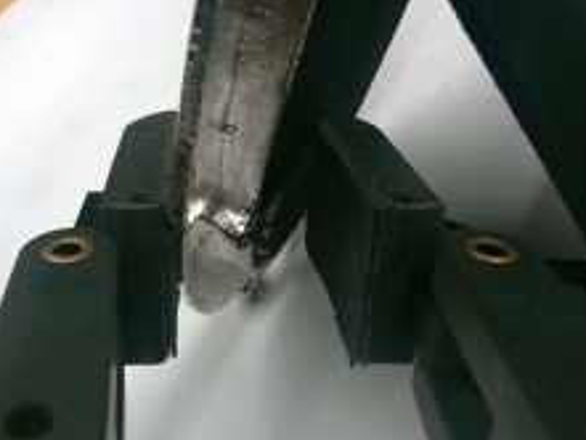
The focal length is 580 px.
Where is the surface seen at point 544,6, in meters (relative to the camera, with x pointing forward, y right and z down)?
(0.111, 0.046, -0.040)

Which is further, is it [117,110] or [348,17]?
[117,110]

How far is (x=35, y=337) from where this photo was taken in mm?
59

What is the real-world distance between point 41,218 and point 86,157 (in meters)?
0.033

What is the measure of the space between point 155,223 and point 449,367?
4.4cm

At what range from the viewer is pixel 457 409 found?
0.259 feet

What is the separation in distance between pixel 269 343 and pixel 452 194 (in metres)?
0.074

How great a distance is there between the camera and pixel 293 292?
180mm

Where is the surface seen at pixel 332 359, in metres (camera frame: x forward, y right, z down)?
(0.166, 0.010, 0.039)

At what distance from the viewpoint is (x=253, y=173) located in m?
0.090

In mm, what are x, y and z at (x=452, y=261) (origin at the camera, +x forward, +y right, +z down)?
(78, 20, 5)

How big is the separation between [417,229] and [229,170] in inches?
1.14

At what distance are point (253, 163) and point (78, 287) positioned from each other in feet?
0.112

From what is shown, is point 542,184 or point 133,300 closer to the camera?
point 133,300

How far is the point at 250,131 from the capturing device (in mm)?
86

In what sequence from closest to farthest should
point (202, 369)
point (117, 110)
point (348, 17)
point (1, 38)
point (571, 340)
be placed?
point (571, 340), point (348, 17), point (202, 369), point (117, 110), point (1, 38)

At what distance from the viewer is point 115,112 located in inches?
9.80

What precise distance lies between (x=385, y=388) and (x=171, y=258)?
9.3cm

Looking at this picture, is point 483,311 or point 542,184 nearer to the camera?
point 483,311

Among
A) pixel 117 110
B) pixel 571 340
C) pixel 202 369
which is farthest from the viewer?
pixel 117 110

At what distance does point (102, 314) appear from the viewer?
6.3cm

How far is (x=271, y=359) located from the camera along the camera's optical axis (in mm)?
169

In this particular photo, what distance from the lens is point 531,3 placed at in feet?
0.364
